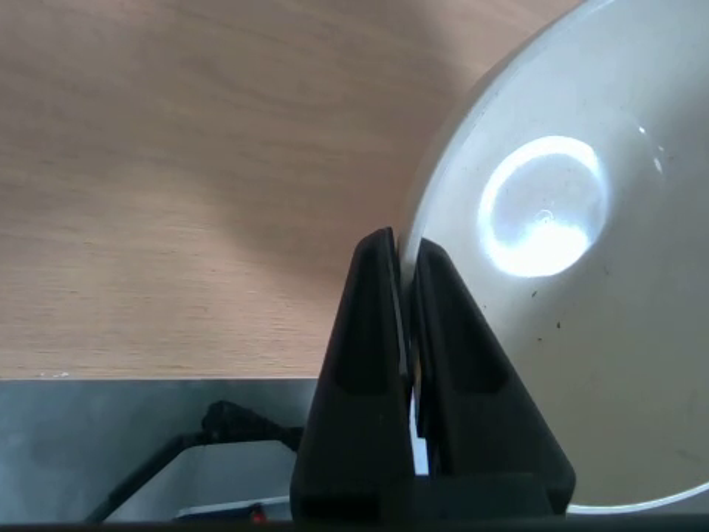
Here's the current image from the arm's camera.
What distance separates the spot at (525, 188) from the camera in centimetres? Round it. Don't use digits. sixteen centimetres
What distance separates the spot at (593, 59) from the camera in centimetres? Round it. Don't use digits. thirteen centimetres
What distance separates the spot at (81, 460) from the camera in centimetres? Round it. Don't use digits. seventy-nine centimetres
What distance separates the spot at (330, 262) from the camera in centimetres? Round it. Don't use digits. eighteen centimetres
What distance separates the spot at (690, 129) from the camera in centimetres? Round it. Don't use digits. fifteen centimetres
What distance separates the spot at (49, 346) from the camera in centimetres? Round it. Don't use digits. fourteen centimetres
